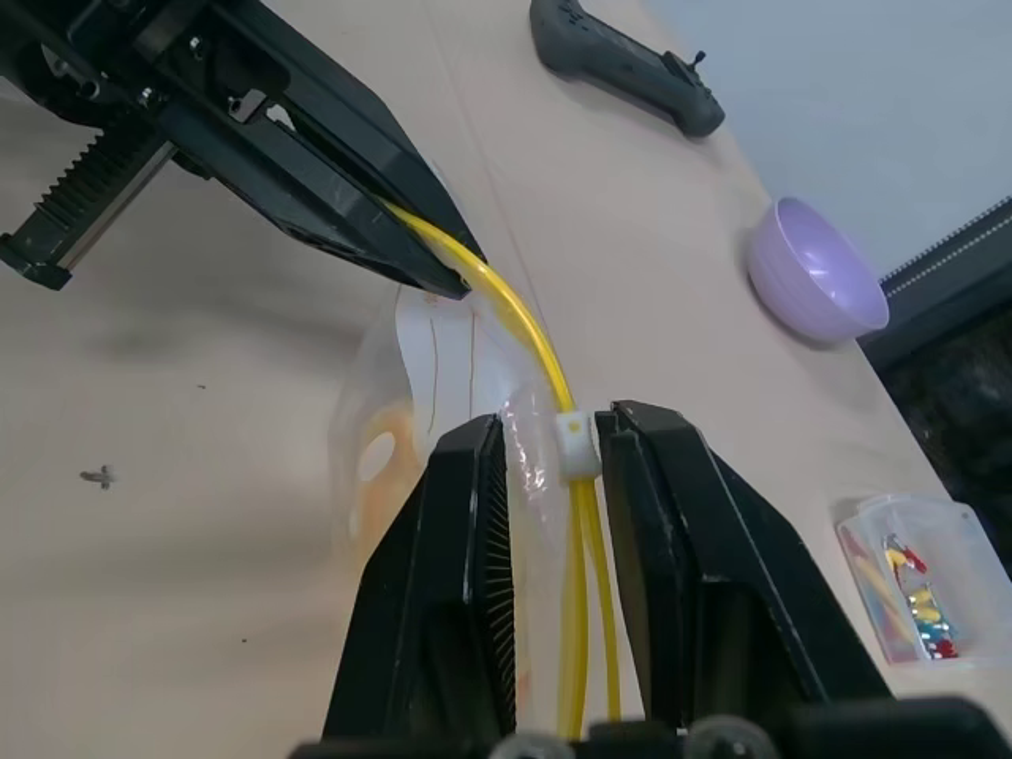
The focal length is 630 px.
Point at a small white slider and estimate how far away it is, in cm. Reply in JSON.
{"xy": [581, 446], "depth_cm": 9.6}
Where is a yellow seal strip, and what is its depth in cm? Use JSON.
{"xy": [535, 334], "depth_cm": 11.9}
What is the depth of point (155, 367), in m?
0.21
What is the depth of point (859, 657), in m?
0.06
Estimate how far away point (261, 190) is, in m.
0.14
